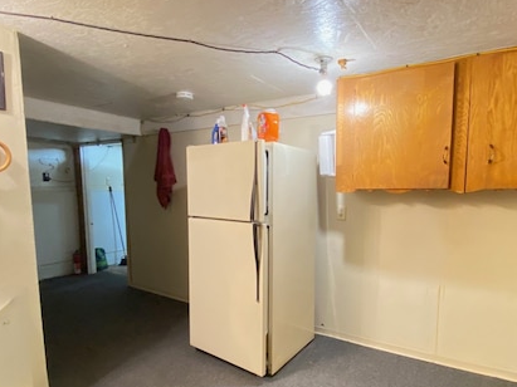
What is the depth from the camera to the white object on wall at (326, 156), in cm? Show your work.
Edge pixels: (327, 131), (327, 176)
Actual size parallel to the image plane ≈ 34.5 cm
Size in pixels = 176 − 131 = 45 px
Focal length ≈ 340 px
Depth = focal length × actual size / size in pixels = 340 × 34.5 / 45 = 260.7 cm
